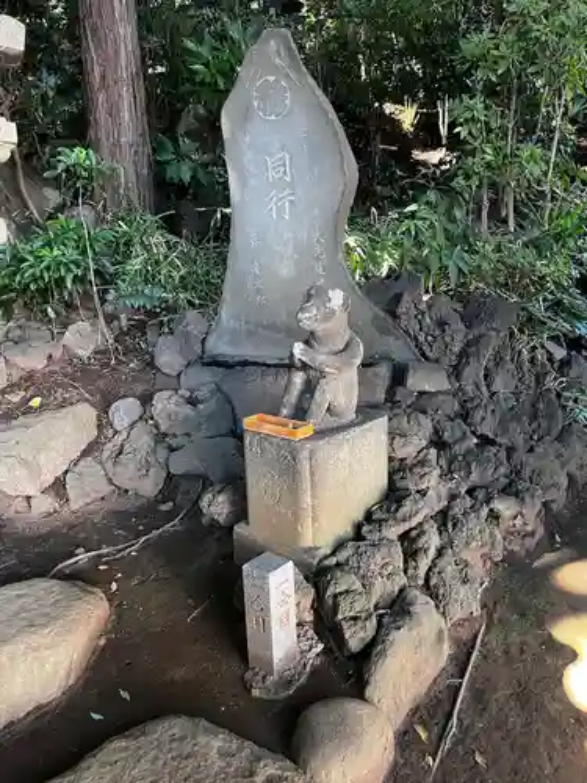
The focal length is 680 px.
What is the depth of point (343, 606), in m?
3.018
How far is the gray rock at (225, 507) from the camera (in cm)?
385.0
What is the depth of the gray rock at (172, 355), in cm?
476.2
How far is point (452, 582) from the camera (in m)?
3.338
